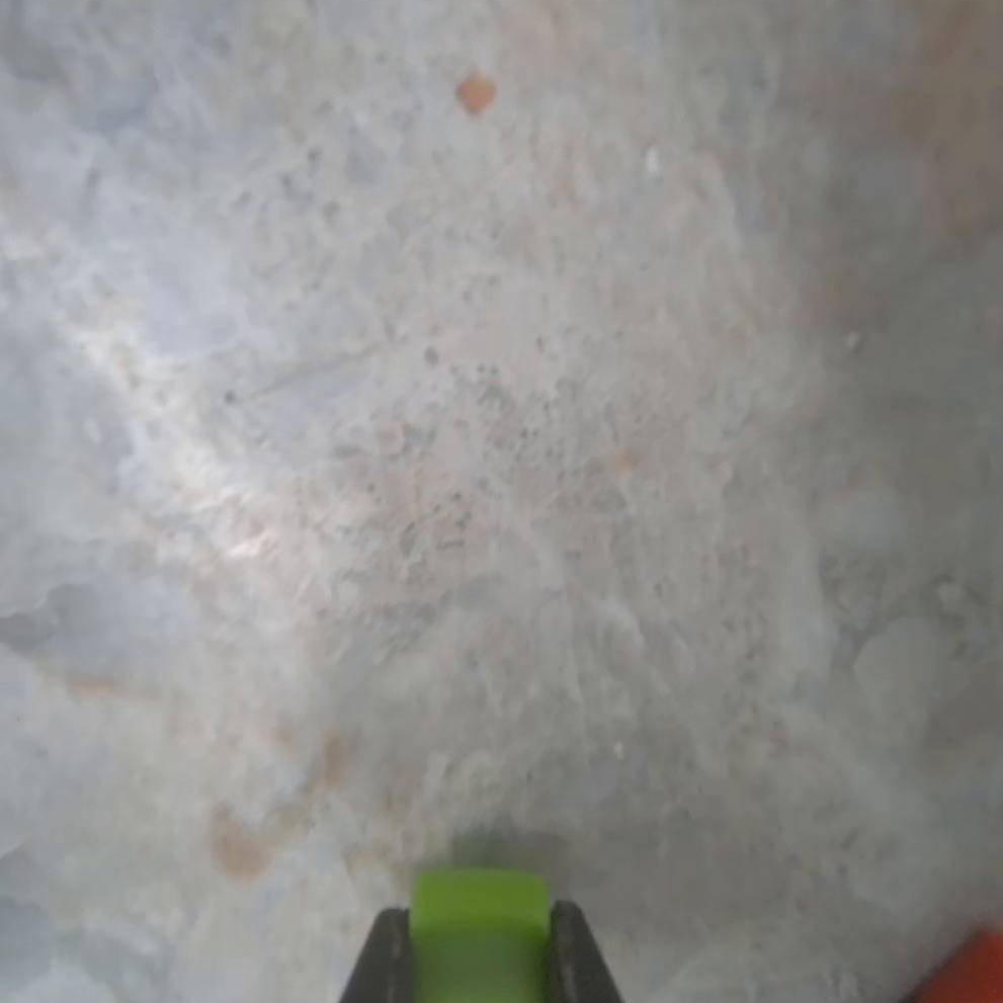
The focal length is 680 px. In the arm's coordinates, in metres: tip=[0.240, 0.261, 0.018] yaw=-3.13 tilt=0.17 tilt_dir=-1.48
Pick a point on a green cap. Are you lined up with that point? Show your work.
Green cap: at (479, 953)
Where the gripper would land: (478, 936)
Gap right in the image ≈ 0.001 m
Gap up in the image ≈ 0.005 m (measured parallel to the ground, though from here the point appears below the landing spot)
Image right, in the arm's axes = (cos(yaw), sin(yaw)) = (cos(-3.13), sin(-3.13)) = (-1.000, -0.012)
Image up, in the arm's axes = (-sin(yaw), cos(yaw)) = (0.012, -1.000)
Move = gap right × image right + gap up × image up = 0.001 × (-1.000, -0.012) + 0.005 × (0.012, -1.000) = (-0.001, -0.005) m
Target = tip + move = (0.240, 0.261) + (-0.001, -0.005) = (0.239, 0.256) m
Distance to move = √((-0.001)² + (-0.005)²) = 0.005 m
Lined up (within 0.02 m)? 0.005 < 0.02, so yes
